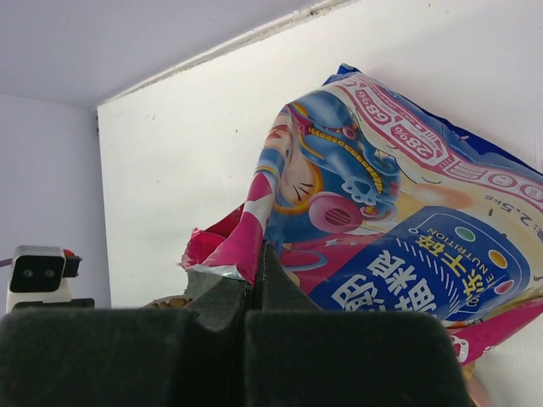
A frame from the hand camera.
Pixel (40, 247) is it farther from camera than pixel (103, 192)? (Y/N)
N

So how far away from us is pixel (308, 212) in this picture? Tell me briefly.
20.4 cm, roughly.

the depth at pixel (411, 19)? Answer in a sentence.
The camera is 39.0 cm from pixel (411, 19).

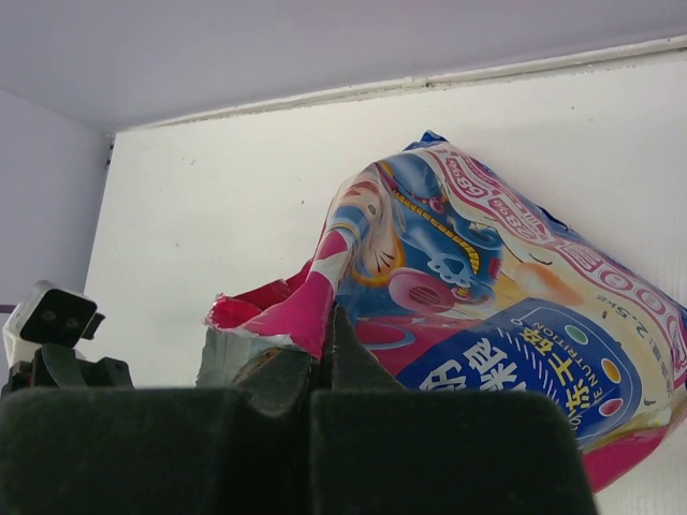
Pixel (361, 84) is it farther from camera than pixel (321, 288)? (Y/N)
Y

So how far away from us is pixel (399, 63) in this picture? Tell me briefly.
48.6 cm, roughly.

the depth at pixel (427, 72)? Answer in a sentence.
The camera is 49.2 cm from pixel (427, 72).

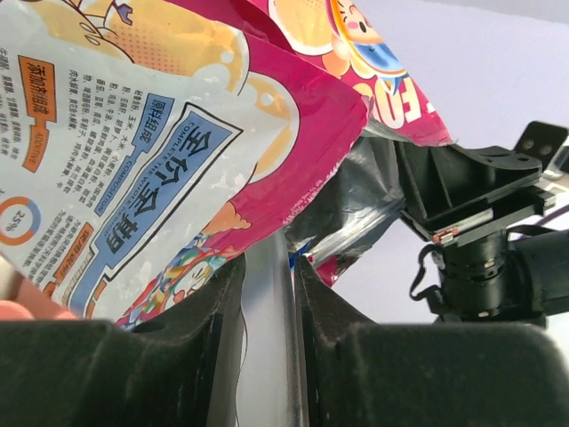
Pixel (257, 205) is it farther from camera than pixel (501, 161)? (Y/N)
N

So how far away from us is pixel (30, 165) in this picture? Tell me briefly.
11.5 cm, roughly.

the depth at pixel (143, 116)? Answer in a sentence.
The camera is 10.7 cm from pixel (143, 116).

